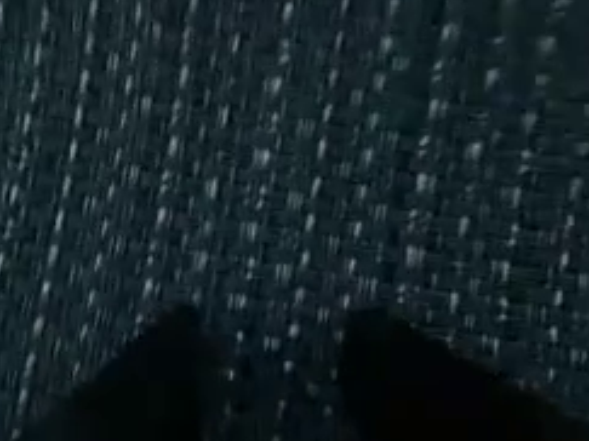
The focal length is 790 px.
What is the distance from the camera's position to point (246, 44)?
12.7 centimetres

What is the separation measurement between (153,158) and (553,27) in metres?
0.067

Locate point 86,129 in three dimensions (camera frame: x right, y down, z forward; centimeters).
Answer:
(-3.4, -1.5, 12.5)

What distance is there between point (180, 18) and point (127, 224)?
0.115 feet

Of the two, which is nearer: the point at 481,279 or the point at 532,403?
the point at 532,403

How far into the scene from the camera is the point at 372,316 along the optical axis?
0.104 metres

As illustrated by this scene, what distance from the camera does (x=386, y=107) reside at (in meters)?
0.127

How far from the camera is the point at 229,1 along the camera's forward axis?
0.128 m

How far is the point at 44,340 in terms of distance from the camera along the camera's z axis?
0.119 metres

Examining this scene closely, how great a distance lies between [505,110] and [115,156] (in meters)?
0.062

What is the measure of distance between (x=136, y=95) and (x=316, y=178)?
1.26 inches

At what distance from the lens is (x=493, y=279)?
12.4 centimetres

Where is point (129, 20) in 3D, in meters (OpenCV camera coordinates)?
(-0.027, -0.033, 0.127)

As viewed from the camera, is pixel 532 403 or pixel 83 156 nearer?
pixel 532 403

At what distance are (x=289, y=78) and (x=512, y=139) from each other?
3.6cm

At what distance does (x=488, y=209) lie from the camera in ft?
0.412

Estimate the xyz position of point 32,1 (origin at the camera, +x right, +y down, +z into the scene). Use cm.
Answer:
(-4.4, -3.7, 12.7)

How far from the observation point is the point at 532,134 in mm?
128

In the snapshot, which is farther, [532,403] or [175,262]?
[175,262]

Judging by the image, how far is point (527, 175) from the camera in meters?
0.127

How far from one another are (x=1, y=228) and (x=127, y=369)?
5.2 cm
